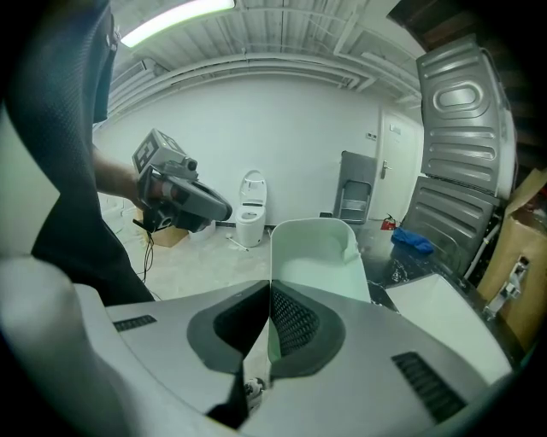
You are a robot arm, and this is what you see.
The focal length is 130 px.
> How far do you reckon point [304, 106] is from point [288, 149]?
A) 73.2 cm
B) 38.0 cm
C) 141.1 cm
A)
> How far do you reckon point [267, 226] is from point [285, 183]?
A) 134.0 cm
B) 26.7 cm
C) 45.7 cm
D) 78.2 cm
D)
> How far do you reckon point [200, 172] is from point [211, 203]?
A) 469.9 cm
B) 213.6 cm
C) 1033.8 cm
B)
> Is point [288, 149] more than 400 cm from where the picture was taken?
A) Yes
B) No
B)
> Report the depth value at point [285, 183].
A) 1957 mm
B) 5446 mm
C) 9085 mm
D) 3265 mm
A)
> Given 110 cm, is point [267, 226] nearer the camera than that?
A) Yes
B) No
B)
